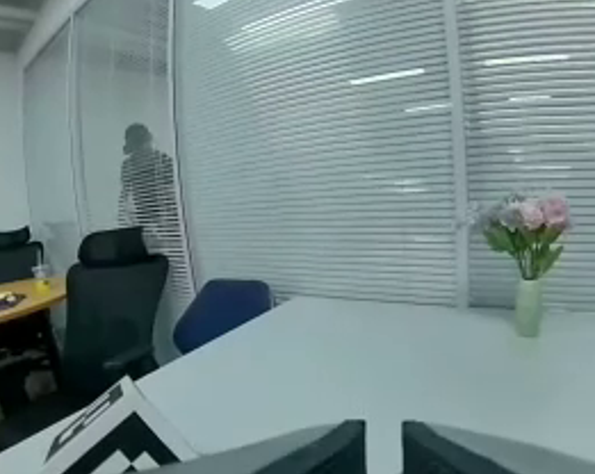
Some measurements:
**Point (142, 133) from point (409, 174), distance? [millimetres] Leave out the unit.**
1281

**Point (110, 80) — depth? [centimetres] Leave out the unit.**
173.3

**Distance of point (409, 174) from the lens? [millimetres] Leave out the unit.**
891

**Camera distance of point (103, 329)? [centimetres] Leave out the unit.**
146.9

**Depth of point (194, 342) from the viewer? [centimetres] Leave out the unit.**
116.6

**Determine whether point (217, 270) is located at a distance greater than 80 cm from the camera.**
Yep

